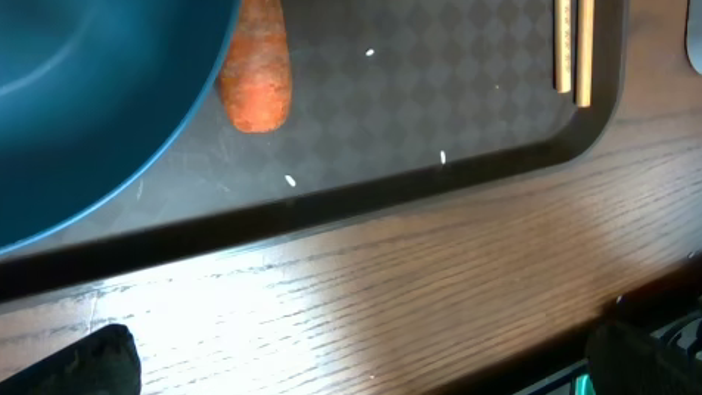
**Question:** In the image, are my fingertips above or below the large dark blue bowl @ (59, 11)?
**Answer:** Below

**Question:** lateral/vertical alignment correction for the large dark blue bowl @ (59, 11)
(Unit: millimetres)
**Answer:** Left 106 mm, then up 52 mm

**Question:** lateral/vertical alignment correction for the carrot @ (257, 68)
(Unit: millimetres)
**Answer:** Left 37 mm, then up 32 mm

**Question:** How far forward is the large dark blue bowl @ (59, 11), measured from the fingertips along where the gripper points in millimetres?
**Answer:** 107 mm

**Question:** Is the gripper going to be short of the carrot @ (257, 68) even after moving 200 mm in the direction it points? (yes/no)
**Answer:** No

